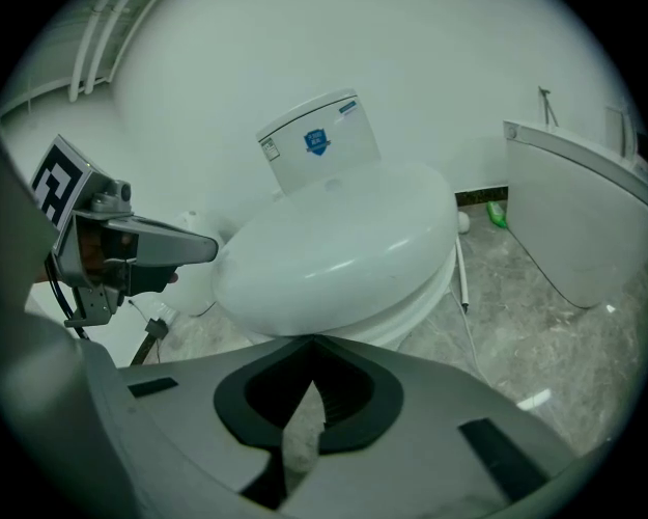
the surface at (273, 117) observed depth (inches)	24.9
camera range to the surface at (206, 178) (inches)	35.0
more remote of the surface at (429, 136) and the surface at (283, 143)	surface at (429, 136)
nearer of the surface at (195, 162) and the surface at (230, 126)	surface at (230, 126)
viewer distance to the surface at (195, 320) (inches)	35.4
true distance the surface at (429, 136) to the surface at (283, 143) (inches)	28.7
